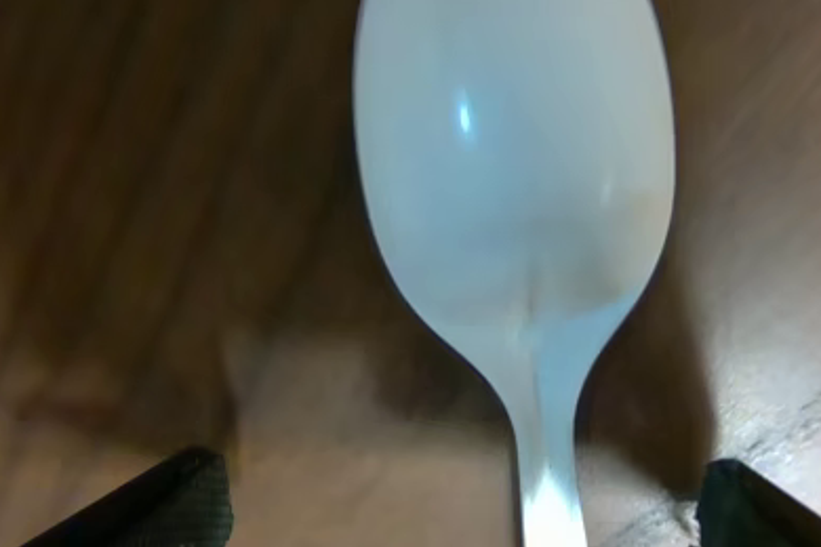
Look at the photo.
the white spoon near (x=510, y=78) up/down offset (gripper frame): 5.7 cm up.
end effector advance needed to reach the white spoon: 0.9 cm.
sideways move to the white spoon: 0.6 cm right.
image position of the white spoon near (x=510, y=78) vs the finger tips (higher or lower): Higher.
